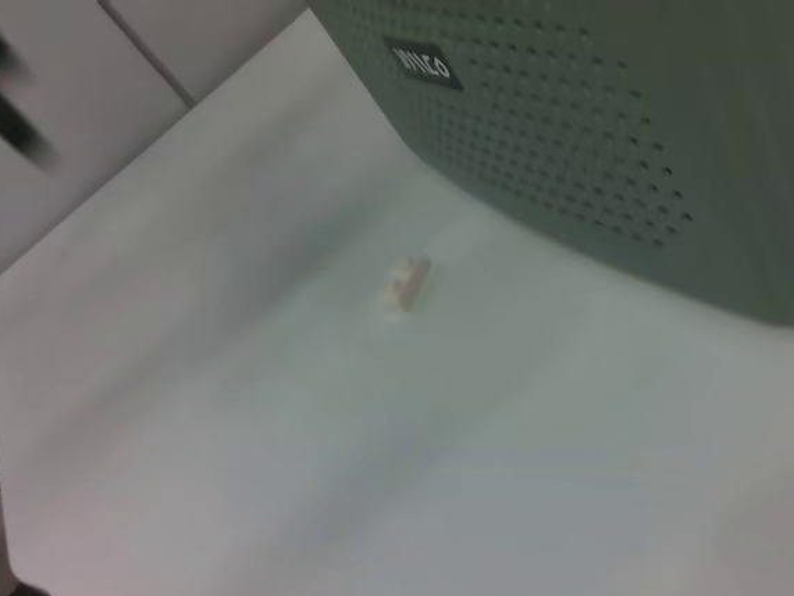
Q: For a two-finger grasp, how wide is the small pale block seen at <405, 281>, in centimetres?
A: 1.9 cm
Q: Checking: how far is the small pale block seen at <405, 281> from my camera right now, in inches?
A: 16.9 in
